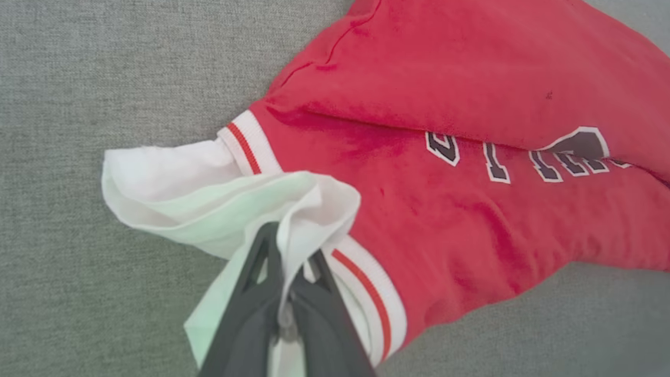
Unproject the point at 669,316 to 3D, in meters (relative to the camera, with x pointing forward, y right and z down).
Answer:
(0.277, 0.229, 0.088)

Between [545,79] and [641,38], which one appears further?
[641,38]

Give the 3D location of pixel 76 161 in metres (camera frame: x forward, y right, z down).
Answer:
(0.139, -0.103, -0.011)

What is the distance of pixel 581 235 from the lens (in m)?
0.20

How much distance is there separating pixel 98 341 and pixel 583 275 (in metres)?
0.26

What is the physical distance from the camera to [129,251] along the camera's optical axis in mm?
142

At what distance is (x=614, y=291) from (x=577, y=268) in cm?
3.8

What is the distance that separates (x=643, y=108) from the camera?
246 mm

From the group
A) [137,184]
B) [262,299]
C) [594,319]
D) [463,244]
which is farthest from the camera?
[594,319]

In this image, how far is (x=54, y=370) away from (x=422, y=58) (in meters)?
0.21

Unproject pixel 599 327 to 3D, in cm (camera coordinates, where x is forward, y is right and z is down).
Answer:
(25.0, 16.3, 8.6)

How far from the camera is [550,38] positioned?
220mm

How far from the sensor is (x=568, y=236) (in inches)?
7.87

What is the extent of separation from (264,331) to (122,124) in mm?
122

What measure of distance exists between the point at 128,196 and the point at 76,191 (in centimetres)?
3.7

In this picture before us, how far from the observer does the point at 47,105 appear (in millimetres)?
139

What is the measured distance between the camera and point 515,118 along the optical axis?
20.1 cm

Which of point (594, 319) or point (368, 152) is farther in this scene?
point (594, 319)

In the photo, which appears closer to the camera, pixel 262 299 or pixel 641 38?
pixel 262 299

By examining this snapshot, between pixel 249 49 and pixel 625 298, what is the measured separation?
0.28 m

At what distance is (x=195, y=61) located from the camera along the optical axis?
0.16 metres

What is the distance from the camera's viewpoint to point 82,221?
137 mm

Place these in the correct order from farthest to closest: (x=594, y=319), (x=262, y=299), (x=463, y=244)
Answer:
(x=594, y=319) → (x=463, y=244) → (x=262, y=299)
